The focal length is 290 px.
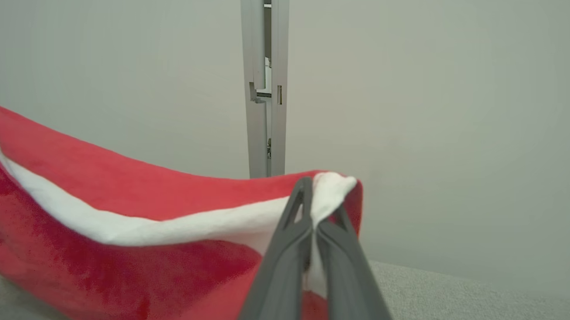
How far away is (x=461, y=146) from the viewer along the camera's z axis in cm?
48.9

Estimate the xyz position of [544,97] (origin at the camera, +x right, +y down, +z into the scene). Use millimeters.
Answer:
(415, -101, 424)

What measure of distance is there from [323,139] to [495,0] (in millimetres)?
347

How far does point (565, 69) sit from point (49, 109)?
105.7 cm

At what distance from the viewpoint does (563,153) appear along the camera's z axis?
1.456 ft

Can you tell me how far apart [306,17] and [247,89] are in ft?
0.556

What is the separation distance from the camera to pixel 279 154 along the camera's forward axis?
60.2cm

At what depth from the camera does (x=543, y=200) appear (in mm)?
480

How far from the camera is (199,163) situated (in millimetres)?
664

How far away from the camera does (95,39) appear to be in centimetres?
61.5

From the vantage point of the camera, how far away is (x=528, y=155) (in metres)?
0.461

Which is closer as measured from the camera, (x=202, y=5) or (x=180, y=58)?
(x=202, y=5)

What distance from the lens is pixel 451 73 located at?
17.84 inches

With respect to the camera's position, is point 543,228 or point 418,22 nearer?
point 418,22

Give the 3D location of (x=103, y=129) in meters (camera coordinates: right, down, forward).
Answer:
(-0.428, -0.071, 0.704)

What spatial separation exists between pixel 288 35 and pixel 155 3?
0.855 feet

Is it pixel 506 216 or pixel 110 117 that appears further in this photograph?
pixel 110 117
